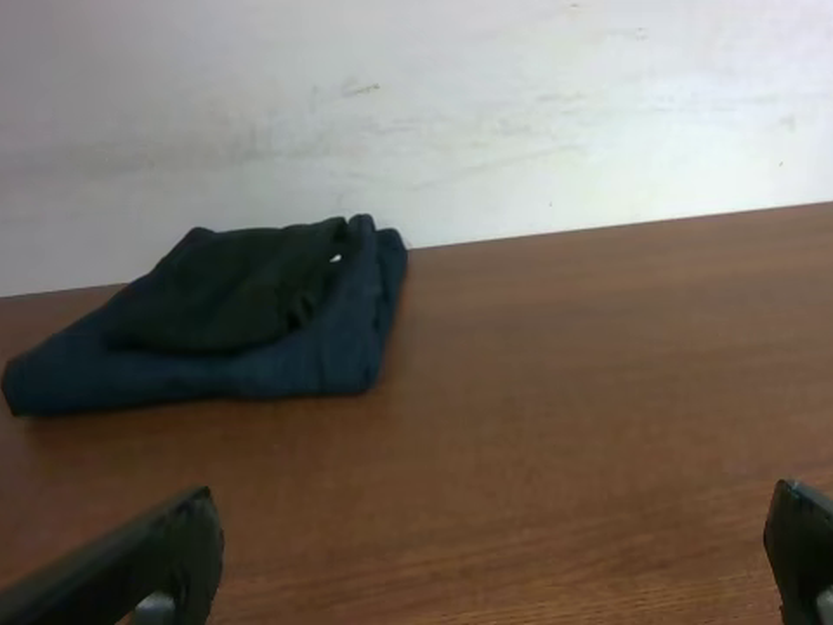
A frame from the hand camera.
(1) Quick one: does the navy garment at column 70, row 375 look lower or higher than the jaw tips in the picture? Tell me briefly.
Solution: The navy garment at column 70, row 375 is higher in the picture.
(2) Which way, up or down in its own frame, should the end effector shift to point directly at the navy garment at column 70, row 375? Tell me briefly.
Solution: Move down.
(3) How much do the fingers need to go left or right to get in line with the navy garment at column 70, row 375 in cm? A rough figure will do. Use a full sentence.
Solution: Measured sideways from the fingers, the position of the navy garment at column 70, row 375 is 30 centimeters to the left.
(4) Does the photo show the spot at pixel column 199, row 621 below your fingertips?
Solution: Yes.
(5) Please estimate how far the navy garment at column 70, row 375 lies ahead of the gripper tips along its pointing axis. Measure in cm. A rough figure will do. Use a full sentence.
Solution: The approach depth from the fingertips to the navy garment at column 70, row 375 is about 26 centimeters.
